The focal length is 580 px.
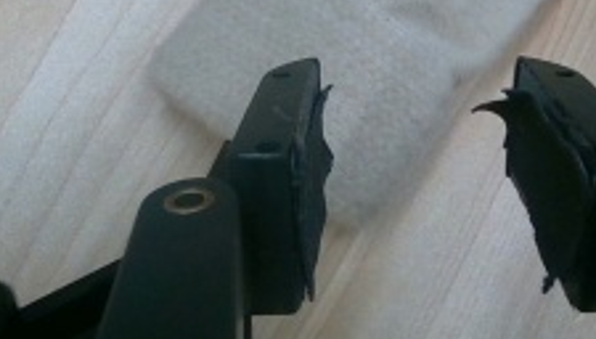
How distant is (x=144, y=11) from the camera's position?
16.9cm

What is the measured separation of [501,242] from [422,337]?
3.5 cm

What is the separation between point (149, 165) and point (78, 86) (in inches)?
1.18

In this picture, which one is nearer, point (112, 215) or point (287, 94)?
point (287, 94)

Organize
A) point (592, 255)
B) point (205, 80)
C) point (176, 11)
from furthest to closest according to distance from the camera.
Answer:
point (176, 11) > point (205, 80) > point (592, 255)

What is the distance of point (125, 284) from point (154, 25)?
11.9 cm

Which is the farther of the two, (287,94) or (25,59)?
(25,59)

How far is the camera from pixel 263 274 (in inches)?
3.34

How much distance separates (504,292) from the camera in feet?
0.51

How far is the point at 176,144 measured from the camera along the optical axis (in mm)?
161

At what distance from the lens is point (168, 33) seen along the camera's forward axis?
168 millimetres

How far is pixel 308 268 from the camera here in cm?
8.6

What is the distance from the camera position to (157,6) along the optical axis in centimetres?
17.0

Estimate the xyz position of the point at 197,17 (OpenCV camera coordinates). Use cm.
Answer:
(-2.6, -4.1, 15.4)

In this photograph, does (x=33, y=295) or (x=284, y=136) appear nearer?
(x=284, y=136)

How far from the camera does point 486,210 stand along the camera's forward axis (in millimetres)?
161

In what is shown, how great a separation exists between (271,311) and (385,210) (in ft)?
0.26

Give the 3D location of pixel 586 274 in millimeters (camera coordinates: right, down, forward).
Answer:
(41, 15, 77)

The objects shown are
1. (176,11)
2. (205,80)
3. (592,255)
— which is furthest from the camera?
(176,11)

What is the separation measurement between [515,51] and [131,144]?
0.386 feet

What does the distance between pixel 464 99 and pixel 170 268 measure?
125 millimetres

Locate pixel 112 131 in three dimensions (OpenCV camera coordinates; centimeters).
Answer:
(-4.9, -1.1, 16.1)

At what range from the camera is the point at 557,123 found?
0.271 feet
